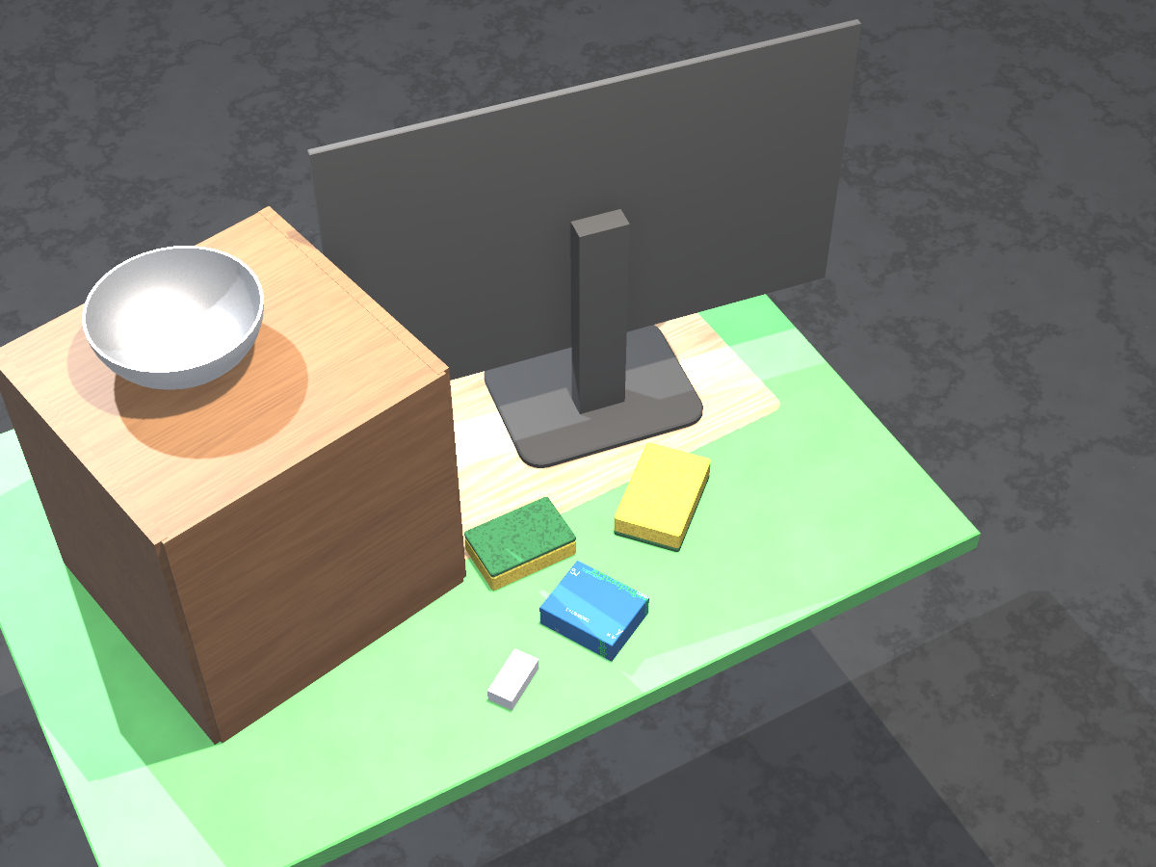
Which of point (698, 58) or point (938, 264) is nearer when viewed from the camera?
point (698, 58)

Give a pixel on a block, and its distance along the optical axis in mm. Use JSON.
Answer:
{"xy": [512, 679], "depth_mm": 1734}

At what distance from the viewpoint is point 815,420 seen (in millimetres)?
1985

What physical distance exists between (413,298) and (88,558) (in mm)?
415

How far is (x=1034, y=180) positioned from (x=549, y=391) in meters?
1.96

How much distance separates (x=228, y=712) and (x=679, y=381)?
648mm

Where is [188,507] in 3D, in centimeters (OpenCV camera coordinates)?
(-33.3, 6.3, 149.3)

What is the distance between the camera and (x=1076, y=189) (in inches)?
142.06

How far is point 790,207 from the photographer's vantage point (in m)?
1.90

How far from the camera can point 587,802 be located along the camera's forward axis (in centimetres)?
267.7

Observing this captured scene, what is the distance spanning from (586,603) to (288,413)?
15.53 inches

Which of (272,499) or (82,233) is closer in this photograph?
(272,499)

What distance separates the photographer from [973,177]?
3633 mm

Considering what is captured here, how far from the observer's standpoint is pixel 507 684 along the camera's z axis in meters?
1.73

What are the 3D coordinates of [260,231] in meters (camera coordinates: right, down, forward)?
(-0.312, -0.199, 1.721)

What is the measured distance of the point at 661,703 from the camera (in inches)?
109.98

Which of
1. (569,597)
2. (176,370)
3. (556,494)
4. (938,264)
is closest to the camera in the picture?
(176,370)

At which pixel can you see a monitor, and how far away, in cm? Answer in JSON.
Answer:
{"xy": [596, 228], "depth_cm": 178.2}

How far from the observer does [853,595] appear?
1829 millimetres
